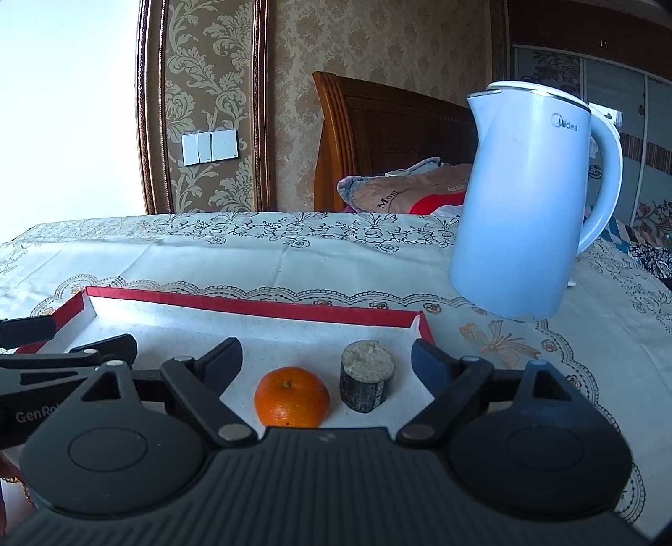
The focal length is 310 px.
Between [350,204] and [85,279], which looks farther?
[350,204]

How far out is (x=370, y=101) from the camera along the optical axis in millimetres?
1152

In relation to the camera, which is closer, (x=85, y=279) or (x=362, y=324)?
(x=362, y=324)

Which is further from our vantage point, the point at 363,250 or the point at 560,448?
the point at 363,250

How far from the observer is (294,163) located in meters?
1.115

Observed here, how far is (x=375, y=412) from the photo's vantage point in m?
0.185

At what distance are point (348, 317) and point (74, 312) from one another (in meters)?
0.258

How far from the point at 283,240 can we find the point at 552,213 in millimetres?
340

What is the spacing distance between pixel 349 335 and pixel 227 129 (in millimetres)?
832

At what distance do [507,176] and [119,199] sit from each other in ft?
2.955

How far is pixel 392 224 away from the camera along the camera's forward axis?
20.08 inches

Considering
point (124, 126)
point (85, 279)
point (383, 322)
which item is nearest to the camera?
point (383, 322)

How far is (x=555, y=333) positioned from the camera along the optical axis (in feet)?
0.811

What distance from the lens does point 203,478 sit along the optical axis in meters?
0.041

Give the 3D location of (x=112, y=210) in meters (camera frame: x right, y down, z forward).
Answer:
(-0.609, -0.156, 0.734)

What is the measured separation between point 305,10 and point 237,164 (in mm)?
667

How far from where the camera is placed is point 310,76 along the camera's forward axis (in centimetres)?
102.2

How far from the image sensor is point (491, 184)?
269 mm

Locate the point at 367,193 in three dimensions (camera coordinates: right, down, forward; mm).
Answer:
(135, -236, 1009)

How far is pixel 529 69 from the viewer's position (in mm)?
2374

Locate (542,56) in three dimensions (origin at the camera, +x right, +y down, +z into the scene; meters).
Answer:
(2.321, -2.250, 2.186)

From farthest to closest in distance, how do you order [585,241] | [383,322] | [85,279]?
[85,279] → [585,241] → [383,322]

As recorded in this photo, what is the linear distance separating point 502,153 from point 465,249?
4.38 inches
